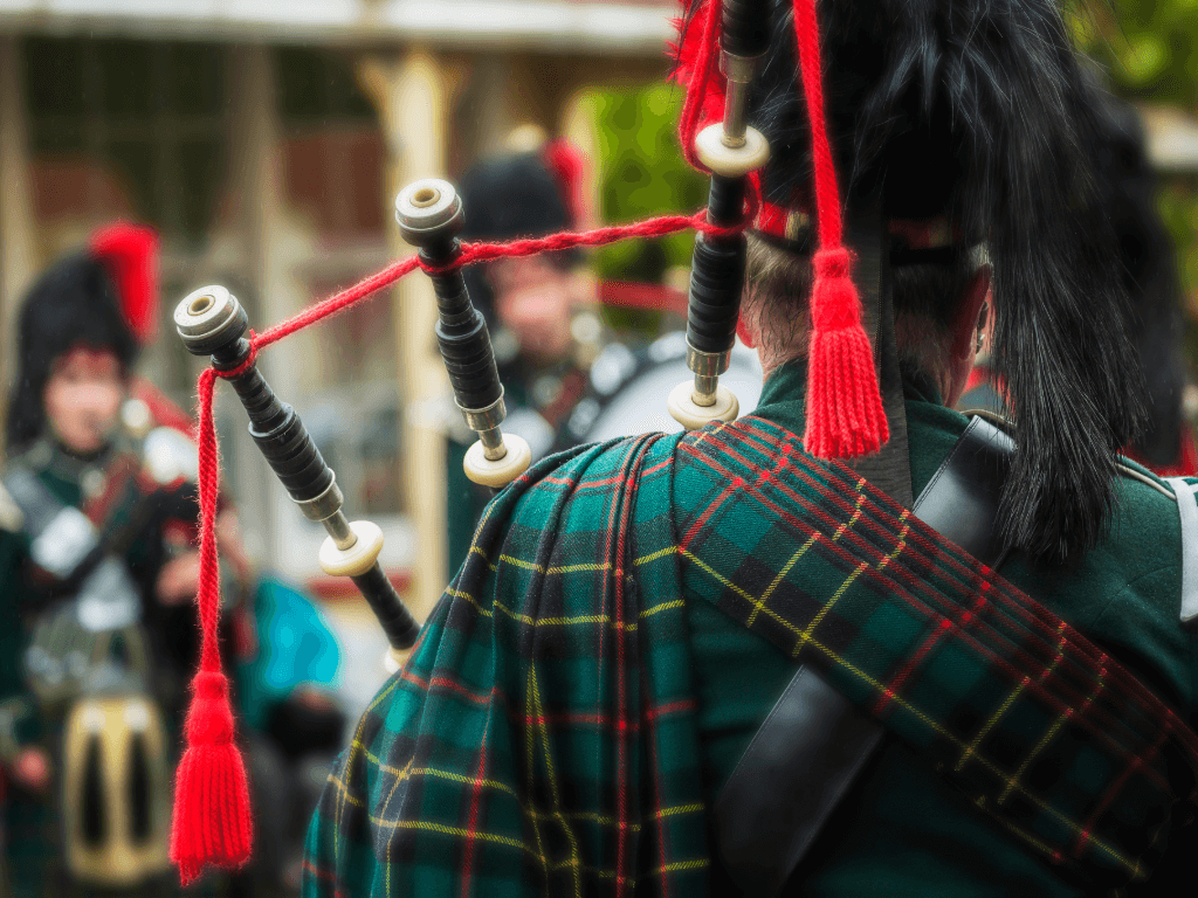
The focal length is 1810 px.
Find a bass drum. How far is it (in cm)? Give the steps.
Position in the image: (647, 391)
Opposite edges: (558, 436), (755, 359)
Apparent span = sqrt((755 - 558)**2 + (436 - 359)**2) = 212 px
True span ~ 37.1 cm
Depth = focal length * true span / apparent span = 1810 * 37.1 / 212 = 316.8 cm
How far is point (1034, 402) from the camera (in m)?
1.875
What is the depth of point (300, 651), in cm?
465.9
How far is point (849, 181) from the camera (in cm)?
188.5
